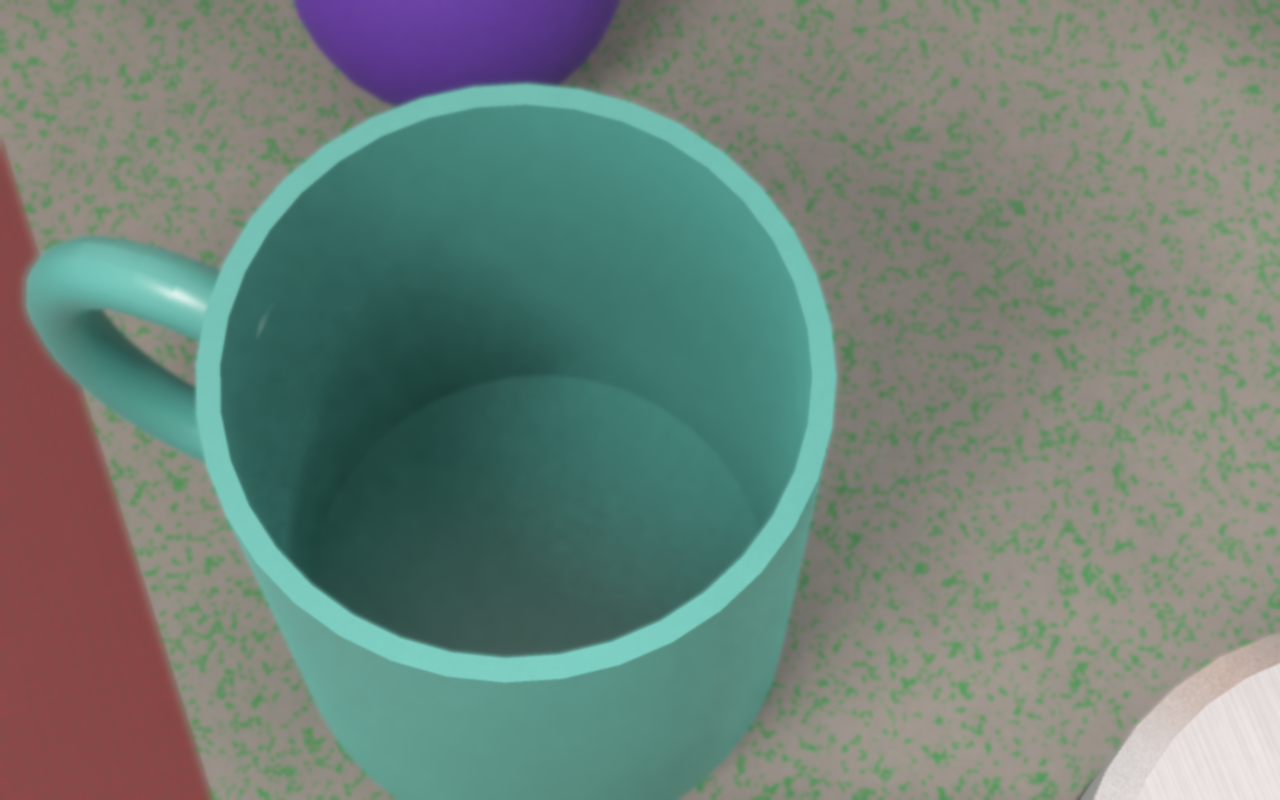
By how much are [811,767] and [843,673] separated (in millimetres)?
16

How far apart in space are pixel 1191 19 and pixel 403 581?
0.169 metres

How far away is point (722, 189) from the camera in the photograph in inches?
12.74

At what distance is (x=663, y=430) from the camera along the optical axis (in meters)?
0.412

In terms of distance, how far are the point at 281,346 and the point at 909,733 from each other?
0.122 metres

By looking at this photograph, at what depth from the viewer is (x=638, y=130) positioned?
0.325 m

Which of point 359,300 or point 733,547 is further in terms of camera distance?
point 733,547

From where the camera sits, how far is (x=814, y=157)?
0.434 meters

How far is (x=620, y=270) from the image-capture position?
369 mm

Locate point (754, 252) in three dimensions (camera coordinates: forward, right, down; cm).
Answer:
(32.9, 1.5, -1.9)

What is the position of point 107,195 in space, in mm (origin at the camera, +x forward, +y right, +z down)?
(431, -90, -35)

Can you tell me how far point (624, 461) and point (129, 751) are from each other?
2.753ft

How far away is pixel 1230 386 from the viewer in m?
0.420

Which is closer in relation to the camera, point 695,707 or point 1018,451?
point 695,707

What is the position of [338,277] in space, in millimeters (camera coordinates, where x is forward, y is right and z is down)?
(349, -41, -17)

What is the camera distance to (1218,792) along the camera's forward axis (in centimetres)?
28.5

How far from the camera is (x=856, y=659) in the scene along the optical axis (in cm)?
40.3

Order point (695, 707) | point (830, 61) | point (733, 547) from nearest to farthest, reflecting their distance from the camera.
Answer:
1. point (695, 707)
2. point (733, 547)
3. point (830, 61)

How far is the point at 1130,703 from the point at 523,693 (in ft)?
0.439

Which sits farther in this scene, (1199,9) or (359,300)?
(1199,9)

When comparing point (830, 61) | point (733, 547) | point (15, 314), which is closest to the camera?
point (733, 547)

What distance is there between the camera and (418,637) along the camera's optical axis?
1.312 ft

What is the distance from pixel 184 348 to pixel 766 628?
128mm
